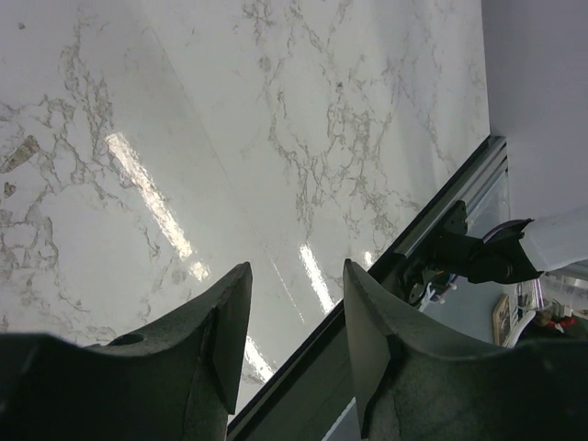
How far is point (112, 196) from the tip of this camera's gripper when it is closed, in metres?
0.17

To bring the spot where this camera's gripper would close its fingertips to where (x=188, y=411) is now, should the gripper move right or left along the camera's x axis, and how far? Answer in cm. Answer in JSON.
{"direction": "left", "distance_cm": 1.9}

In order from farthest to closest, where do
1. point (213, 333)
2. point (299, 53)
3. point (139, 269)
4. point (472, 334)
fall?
point (472, 334) → point (299, 53) → point (139, 269) → point (213, 333)

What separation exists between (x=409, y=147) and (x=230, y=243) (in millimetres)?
293

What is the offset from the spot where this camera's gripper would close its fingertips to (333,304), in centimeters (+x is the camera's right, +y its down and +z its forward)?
(4.3, 8.1, 28.7)

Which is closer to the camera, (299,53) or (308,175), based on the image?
(299,53)

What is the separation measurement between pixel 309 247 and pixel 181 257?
5.71 inches

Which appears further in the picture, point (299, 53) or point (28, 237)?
point (299, 53)

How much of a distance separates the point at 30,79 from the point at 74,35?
1.49 inches

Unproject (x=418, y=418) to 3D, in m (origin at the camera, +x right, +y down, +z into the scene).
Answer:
(0.021, 0.034, 0.061)

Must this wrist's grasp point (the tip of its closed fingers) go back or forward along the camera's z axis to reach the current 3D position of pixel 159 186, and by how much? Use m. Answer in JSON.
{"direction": "forward", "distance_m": 0.119}

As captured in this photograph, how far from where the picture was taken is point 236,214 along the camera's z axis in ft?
1.04

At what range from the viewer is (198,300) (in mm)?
98

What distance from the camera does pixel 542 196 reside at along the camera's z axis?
0.74 m

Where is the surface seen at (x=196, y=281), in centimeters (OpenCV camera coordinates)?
(-8.7, 5.0, 30.4)

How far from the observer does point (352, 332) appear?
0.395 feet

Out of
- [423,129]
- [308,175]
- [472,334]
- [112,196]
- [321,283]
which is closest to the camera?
[112,196]

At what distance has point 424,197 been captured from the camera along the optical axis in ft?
1.77

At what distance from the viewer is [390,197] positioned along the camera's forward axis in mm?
477

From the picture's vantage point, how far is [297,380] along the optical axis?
413mm

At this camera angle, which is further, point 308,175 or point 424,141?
point 424,141

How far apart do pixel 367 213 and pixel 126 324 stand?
0.29 m

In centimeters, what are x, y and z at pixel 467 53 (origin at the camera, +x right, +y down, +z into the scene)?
(25.9, -26.0, 54.9)

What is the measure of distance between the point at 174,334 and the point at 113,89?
21.9cm

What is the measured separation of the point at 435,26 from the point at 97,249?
0.48 m

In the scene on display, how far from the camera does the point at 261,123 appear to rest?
31.9 cm

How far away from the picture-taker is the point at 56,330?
239mm
